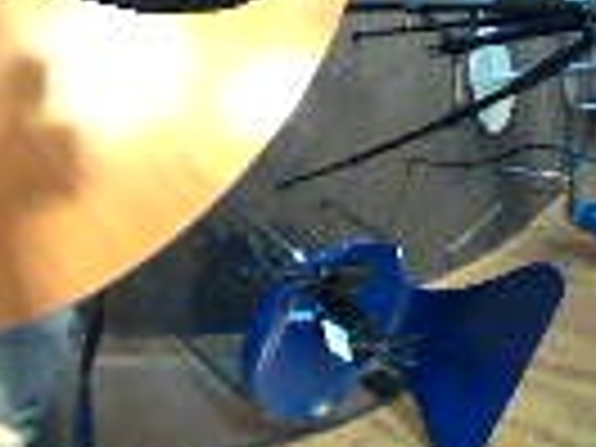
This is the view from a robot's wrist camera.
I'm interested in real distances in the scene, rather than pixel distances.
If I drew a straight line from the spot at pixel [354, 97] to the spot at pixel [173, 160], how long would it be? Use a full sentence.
The 3D distance between the spot at pixel [354, 97] and the spot at pixel [173, 160] comes to 41.5 inches.
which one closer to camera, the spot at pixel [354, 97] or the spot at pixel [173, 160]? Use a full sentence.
Comparing the spot at pixel [354, 97] and the spot at pixel [173, 160], the smaller distance from the camera belongs to the spot at pixel [173, 160].
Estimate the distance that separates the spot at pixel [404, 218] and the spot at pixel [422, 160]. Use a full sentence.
The distance from the spot at pixel [404, 218] to the spot at pixel [422, 160] is 9.9 inches.
